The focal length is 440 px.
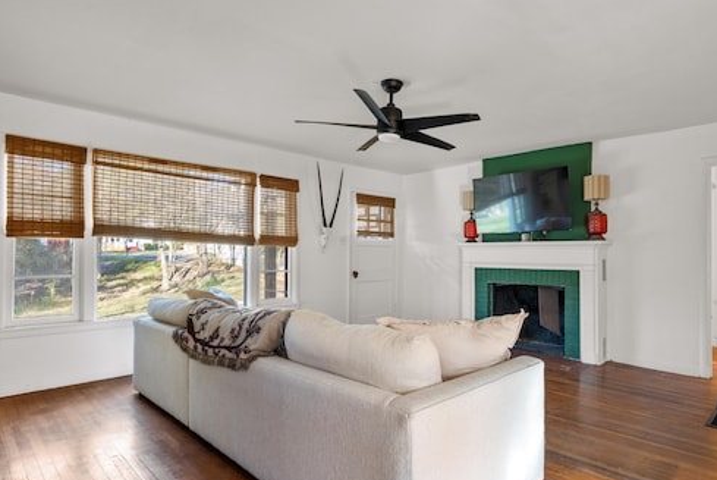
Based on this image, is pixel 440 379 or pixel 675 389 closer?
pixel 440 379

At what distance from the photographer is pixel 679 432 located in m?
2.62

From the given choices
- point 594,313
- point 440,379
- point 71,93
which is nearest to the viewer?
point 440,379

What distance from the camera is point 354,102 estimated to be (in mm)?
3528

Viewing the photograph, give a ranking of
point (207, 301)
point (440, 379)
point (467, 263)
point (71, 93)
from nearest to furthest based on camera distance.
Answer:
1. point (440, 379)
2. point (207, 301)
3. point (71, 93)
4. point (467, 263)

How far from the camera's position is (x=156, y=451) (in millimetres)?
2583

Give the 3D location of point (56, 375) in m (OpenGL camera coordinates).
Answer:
(-2.50, -1.13, -3.87)

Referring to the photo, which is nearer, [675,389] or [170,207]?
[675,389]

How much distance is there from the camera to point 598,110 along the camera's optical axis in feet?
11.8

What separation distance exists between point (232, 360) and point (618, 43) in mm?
2771

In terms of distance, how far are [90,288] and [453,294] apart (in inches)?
162

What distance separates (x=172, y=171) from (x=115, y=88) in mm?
1114

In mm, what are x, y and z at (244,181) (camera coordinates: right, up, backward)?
(-1242, 642, -4989)

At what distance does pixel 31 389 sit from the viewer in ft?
12.3

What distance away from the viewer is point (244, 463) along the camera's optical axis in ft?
7.35

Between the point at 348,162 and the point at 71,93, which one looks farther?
the point at 348,162

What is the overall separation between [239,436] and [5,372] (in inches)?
101

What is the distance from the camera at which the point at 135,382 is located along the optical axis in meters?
3.59

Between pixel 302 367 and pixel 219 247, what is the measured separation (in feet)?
10.6

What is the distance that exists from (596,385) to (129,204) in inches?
176

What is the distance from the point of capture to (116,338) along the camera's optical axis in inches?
164

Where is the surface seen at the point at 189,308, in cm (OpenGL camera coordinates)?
(-111, -46, -301)

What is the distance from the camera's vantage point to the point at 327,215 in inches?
226
